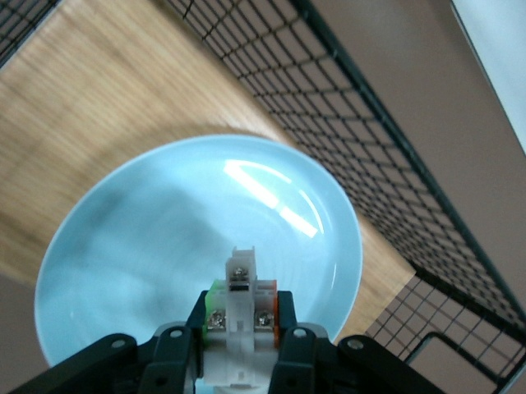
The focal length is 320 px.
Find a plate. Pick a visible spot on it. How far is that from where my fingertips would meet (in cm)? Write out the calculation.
Where the fingertips would meet: pixel (245, 320), depth ≈ 16.4 cm
Plate: pixel (146, 241), depth ≈ 17.3 cm
Ahead = object depth - fingertip depth = 17.3 - 16.4 = 0.9 cm
Right of the fingertips ≈ -5.5 cm
Down from the fingertips ≈ -4.0 cm
Distance = √(ahead² + right² + down²) = √(0.9² + (-5.5)² + (-4.0)²) = 6.9 cm
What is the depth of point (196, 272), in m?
0.189
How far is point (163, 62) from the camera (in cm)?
15.6
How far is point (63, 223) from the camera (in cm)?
13.9
